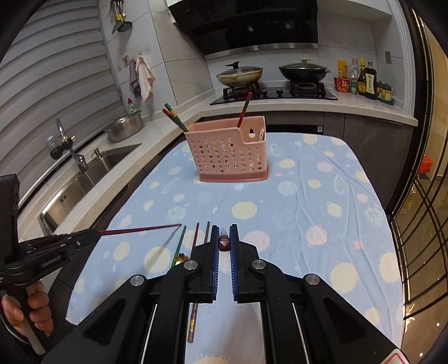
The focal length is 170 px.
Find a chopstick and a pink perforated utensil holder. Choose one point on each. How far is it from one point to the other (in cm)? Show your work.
Chopstick: at (240, 120), depth ≈ 34.1 cm
Pink perforated utensil holder: at (227, 153), depth ≈ 38.8 cm
Difference in the image plane ≈ 6.7 cm
Depth difference = 38.8 - 34.1 = 4.7 cm
Total distance = √(difference in the image plane² + depth difference²) = √(6.7² + 4.7²) = 8.2 cm
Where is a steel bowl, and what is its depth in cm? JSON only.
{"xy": [126, 125], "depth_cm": 83.5}
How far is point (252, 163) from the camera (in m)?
0.40
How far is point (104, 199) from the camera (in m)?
0.43
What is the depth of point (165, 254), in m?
0.31
